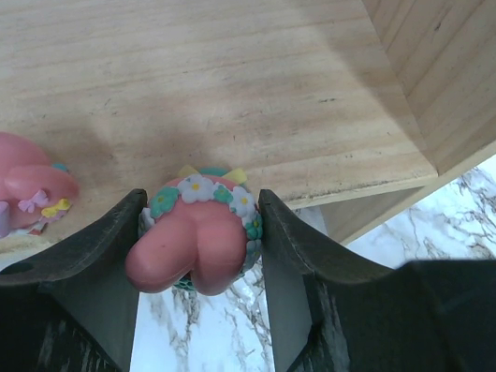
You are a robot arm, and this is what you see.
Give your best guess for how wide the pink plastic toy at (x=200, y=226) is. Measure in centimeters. about 4.1 centimeters
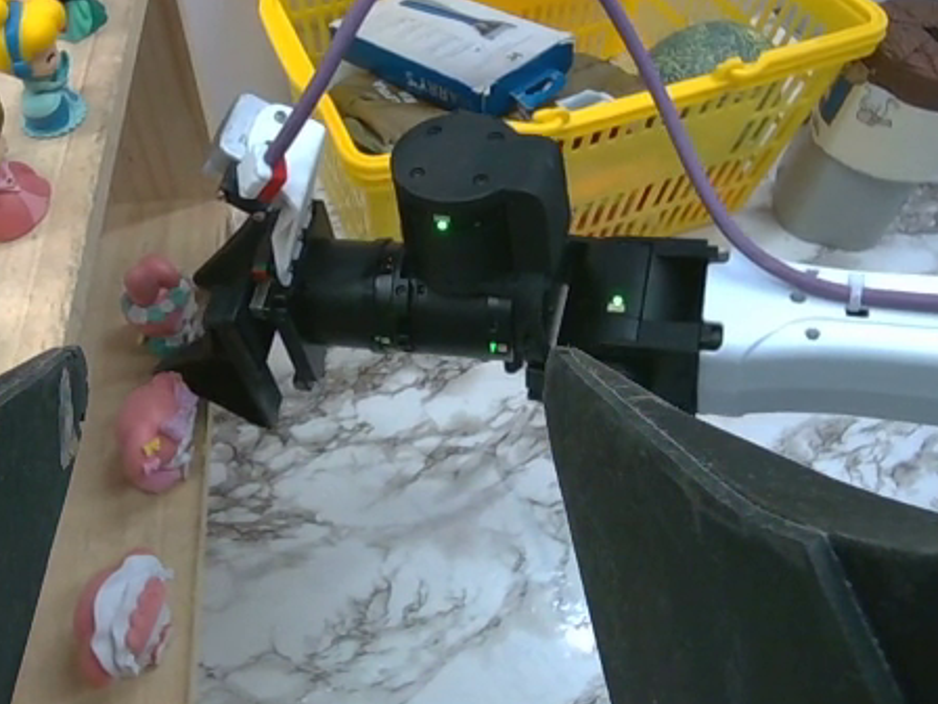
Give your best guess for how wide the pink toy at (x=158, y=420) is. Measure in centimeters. about 3.7 centimeters
